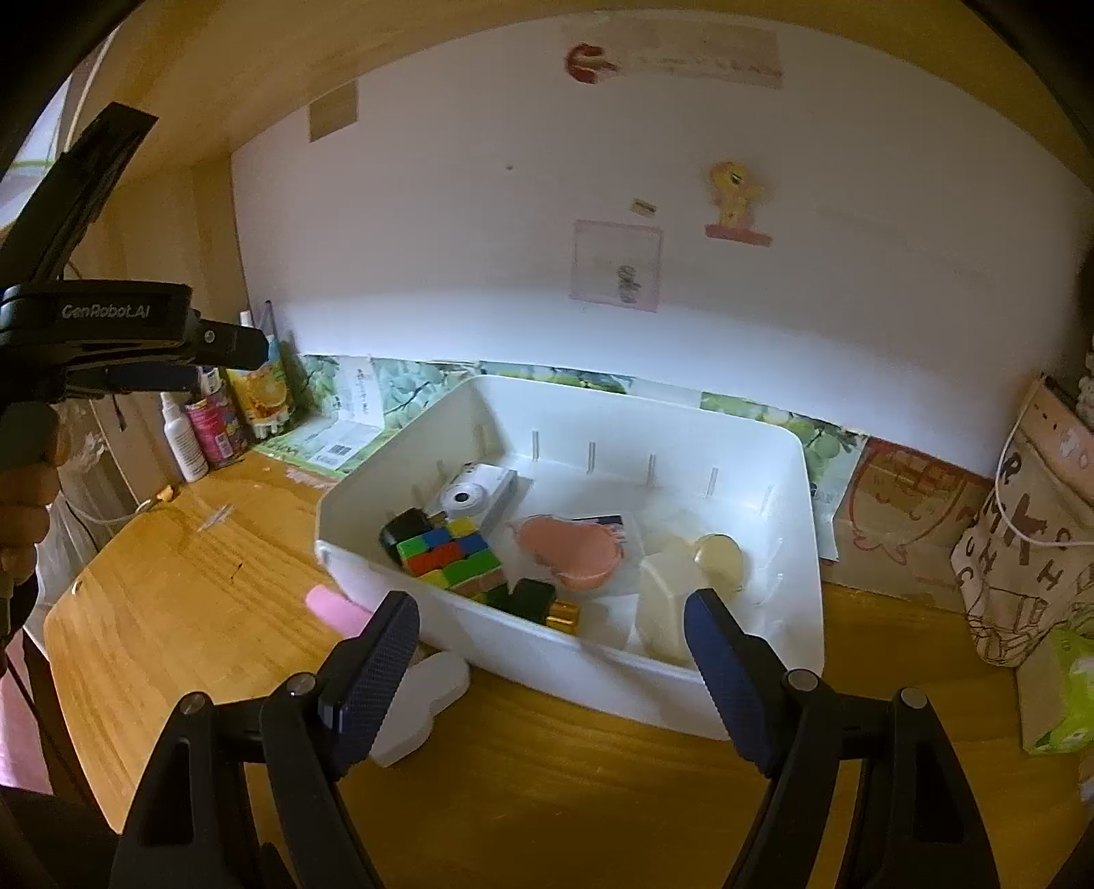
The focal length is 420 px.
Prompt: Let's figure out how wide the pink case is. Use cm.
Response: 6.3 cm

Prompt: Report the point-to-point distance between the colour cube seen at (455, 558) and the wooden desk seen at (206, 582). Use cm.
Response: 27.9 cm

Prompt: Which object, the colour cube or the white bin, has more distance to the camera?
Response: the white bin

